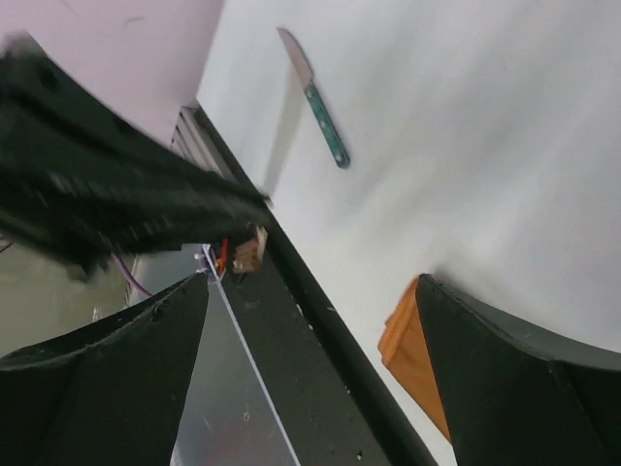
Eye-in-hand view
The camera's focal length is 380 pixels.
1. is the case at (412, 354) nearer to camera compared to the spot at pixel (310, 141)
Yes
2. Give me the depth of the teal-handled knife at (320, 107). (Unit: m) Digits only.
0.403
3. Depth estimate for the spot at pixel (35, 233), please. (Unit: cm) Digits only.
16.0
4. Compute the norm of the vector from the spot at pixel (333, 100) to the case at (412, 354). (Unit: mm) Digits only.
261
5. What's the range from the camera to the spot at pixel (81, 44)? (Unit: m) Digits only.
0.590
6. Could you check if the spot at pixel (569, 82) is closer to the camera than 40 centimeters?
Yes
